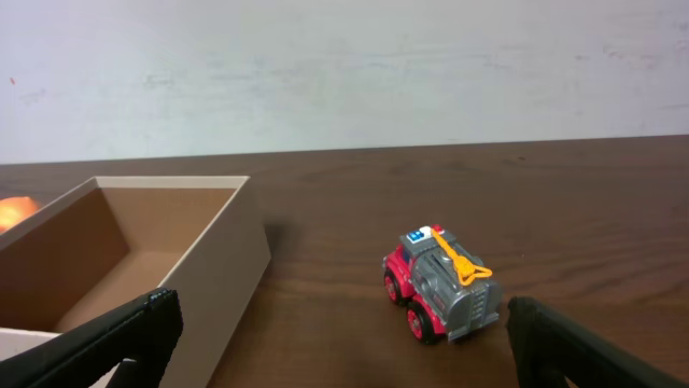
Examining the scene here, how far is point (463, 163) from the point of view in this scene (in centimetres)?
53.7

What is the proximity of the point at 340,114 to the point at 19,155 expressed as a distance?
0.68 m

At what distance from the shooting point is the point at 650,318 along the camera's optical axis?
10.75 inches

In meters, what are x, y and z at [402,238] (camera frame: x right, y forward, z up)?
(0.050, 0.291, -0.038)

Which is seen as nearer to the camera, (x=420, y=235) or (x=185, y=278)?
(x=185, y=278)

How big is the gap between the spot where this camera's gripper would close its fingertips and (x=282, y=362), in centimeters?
21.2

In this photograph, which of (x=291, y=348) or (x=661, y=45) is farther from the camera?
(x=661, y=45)

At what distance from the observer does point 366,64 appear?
557 mm

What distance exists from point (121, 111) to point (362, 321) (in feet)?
1.99

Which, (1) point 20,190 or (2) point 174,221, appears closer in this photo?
(2) point 174,221

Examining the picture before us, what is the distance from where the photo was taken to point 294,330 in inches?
11.87

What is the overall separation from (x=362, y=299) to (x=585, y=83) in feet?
1.62

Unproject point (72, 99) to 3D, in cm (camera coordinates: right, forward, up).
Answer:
(-49.9, 64.3, 17.3)

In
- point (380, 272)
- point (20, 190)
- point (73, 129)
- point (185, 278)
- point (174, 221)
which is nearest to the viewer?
point (185, 278)

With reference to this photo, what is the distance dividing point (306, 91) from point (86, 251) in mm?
384

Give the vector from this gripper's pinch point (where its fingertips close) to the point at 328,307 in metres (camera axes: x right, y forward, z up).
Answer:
(-0.011, 0.224, -0.070)

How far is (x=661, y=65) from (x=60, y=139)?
105.2cm

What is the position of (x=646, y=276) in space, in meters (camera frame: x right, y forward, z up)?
(0.273, 0.309, -0.075)

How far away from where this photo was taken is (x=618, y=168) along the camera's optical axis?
474 millimetres

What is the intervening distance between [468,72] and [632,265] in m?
0.35

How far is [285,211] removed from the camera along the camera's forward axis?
469 mm

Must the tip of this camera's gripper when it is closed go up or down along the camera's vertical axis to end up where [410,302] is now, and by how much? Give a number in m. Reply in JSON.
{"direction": "down", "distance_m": 0.055}

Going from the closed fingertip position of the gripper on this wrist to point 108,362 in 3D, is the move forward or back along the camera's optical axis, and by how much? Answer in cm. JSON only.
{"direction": "back", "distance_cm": 2.6}

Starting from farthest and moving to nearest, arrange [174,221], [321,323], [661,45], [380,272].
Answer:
[661,45], [174,221], [380,272], [321,323]

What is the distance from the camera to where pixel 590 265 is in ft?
1.08

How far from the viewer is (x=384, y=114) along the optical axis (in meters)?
0.59

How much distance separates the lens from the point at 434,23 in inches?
20.36
